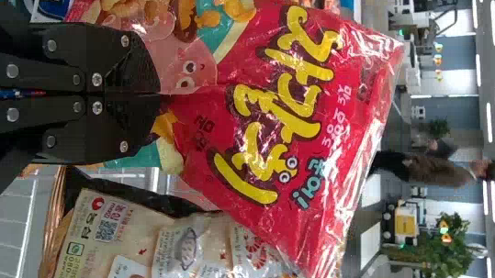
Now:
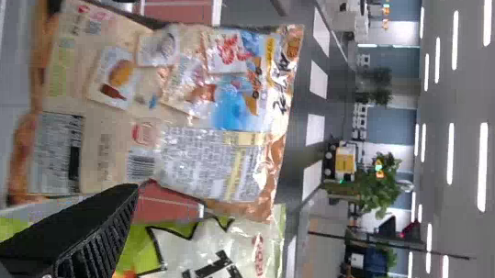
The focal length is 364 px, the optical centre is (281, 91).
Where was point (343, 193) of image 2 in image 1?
[405, 259]
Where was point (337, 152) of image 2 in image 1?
[396, 213]
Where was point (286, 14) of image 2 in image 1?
hidden
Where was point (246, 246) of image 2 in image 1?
out of view
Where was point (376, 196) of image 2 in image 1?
[445, 264]
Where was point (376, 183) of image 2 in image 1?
[444, 249]
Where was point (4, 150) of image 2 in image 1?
out of view
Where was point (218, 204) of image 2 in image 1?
out of view
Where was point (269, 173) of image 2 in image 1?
out of view
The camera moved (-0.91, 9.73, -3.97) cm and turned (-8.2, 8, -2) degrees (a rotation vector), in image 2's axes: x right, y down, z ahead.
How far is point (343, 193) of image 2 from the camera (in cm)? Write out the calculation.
Same point in image 1: (405, 259)
Lens distortion: small
With the camera's turn undone = (405, 259) rotated by (8.2, -8, 2) degrees = (341, 198)
Shift in y = 198 - 193 = 5 px, too small to triangulate
Depth by eye ≈ 640.9 cm
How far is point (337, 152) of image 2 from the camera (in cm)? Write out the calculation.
Same point in image 1: (396, 213)
Lens distortion: small
With the camera's turn undone = (396, 213) rotated by (8.2, -8, 2) degrees = (336, 157)
Shift in y = 157 - 152 = 5 px, too small to triangulate
Depth by eye ≈ 652.3 cm
